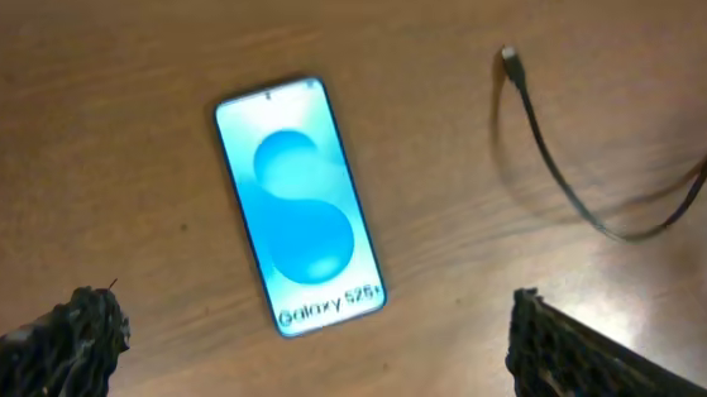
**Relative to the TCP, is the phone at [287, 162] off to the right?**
No

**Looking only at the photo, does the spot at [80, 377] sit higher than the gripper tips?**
No.

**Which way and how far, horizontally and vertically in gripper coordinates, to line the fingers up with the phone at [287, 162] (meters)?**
Move the gripper 0.023 meters left and 0.041 meters down.

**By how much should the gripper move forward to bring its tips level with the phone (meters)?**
I'd say 0.171 meters.

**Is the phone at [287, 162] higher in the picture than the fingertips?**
Yes.

